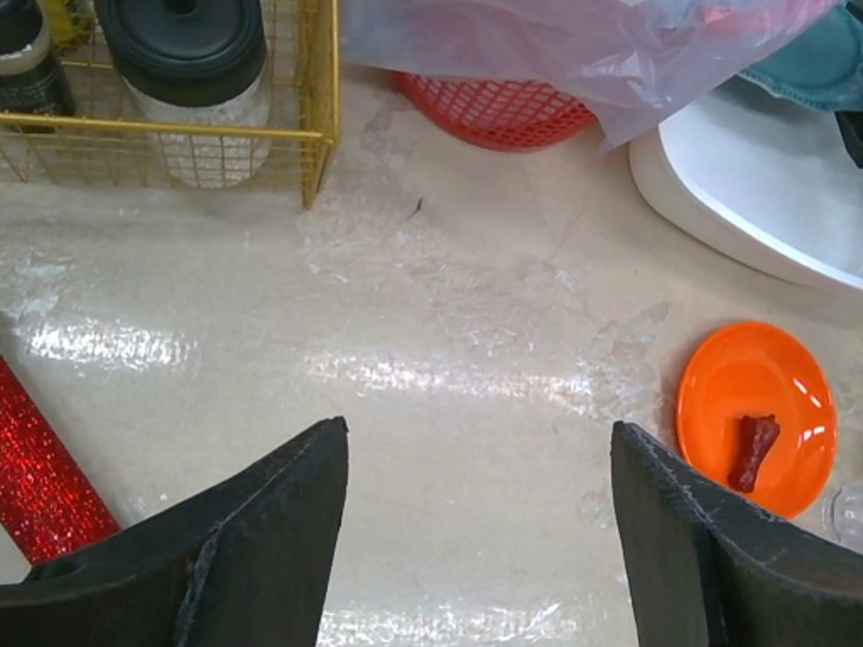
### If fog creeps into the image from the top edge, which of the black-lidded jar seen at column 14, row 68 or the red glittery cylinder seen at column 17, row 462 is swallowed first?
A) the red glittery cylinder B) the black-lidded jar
B) the black-lidded jar

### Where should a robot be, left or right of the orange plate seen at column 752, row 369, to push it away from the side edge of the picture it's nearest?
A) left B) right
B) right

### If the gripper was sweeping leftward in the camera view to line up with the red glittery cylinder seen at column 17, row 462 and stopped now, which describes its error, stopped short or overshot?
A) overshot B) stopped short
B) stopped short

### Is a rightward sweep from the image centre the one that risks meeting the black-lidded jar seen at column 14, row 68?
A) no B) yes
A) no

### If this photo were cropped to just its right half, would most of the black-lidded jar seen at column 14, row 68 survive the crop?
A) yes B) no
B) no

